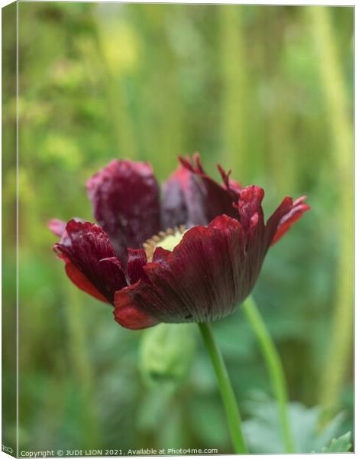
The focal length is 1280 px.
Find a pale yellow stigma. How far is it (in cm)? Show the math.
Position in the image: (164, 240)
Edge pixels: (144, 251), (185, 229)
Span in the image = √((185 - 144)² + (251 - 229)²) = 47 px
Real span ≈ 1.9 cm
Distance from the camera = focal length × real span / span in the image = 1280 × 1.9 / 47 = 51.7 cm
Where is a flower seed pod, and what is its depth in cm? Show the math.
Position in the image: (166, 354)
Edge pixels: (151, 386), (182, 323)
Span in the image = √((182 - 151)² + (386 - 323)²) = 70 px
Real span ≈ 3.0 cm
Distance from the camera = focal length × real span / span in the image = 1280 × 3.0 / 70 = 54.9 cm
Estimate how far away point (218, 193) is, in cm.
50.0
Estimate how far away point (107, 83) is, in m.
0.727
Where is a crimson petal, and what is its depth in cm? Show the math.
Position in the image: (197, 276)
Edge pixels: (116, 319), (253, 245)
Span in the image = √((253 - 116)² + (319 - 245)²) = 156 px
Real span ≈ 5.5 cm
Distance from the camera = focal length × real span / span in the image = 1280 × 5.5 / 156 = 45.1 cm
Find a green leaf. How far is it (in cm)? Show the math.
Position in the image: (299, 424)
Edge pixels: (244, 425), (342, 431)
Span in the image = √((342 - 244)² + (431 - 425)²) = 98 px
Real span ≈ 4.4 cm
Distance from the camera = focal length × real span / span in the image = 1280 × 4.4 / 98 = 57.5 cm
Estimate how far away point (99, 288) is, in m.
0.464
